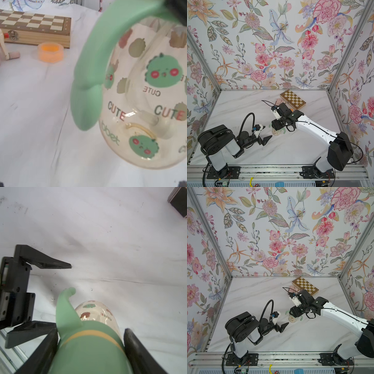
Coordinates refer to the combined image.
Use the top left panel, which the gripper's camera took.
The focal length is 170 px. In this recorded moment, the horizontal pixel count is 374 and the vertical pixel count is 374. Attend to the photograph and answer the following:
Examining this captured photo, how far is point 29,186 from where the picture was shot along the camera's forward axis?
162mm

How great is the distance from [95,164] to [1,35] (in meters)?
0.276

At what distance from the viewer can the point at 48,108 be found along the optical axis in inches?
9.49

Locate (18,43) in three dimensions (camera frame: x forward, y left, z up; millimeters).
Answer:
(374, 161, 101)

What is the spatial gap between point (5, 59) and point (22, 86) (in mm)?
87

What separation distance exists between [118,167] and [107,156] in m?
0.016

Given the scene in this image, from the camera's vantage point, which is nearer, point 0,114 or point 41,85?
point 0,114

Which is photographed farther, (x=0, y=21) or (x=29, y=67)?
(x=0, y=21)

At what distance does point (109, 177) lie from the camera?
17.9 centimetres

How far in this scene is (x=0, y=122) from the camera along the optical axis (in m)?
0.212

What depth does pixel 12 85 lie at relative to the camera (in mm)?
266

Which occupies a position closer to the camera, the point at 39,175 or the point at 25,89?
the point at 39,175

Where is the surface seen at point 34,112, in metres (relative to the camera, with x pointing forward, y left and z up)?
(0.231, 0.079, -0.024)

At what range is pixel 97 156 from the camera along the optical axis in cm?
19.5

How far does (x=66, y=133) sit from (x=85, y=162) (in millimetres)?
42

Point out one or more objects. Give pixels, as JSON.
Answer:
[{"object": "orange ring", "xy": [51, 52]}]

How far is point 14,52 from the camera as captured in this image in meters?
0.323

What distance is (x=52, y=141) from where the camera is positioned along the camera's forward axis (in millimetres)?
202
